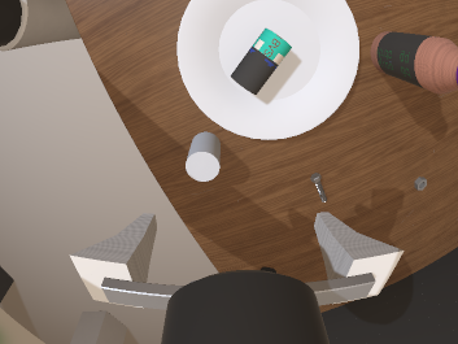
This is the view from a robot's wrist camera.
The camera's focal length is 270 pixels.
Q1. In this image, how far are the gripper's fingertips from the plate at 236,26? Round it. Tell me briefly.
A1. Something like 20 centimeters.

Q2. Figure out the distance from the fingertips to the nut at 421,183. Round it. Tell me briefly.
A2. Distance is 37 centimeters.

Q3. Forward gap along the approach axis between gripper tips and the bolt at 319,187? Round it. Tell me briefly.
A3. Estimated 17 centimeters.

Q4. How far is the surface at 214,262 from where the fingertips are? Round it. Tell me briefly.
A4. 30 centimeters, roughly.

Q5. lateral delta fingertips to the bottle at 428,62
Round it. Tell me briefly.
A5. My estimate is 17 centimeters right.

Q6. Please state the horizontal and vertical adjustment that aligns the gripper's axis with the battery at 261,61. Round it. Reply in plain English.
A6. 3 centimeters right and 7 centimeters up to line up with the battery at 261,61.

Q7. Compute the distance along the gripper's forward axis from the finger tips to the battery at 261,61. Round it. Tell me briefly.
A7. Close to 14 centimeters.

